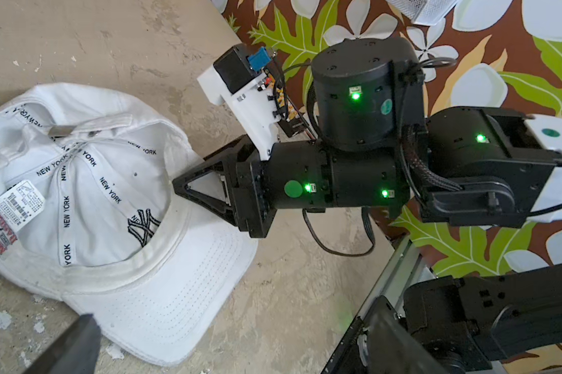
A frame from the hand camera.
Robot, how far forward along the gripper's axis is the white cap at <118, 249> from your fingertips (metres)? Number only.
0.192

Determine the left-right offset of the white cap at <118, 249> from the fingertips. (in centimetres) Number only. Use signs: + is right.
-11.8

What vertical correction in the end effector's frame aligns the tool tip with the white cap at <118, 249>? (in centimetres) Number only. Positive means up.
-15.1

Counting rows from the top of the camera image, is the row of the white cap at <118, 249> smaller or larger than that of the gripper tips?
smaller

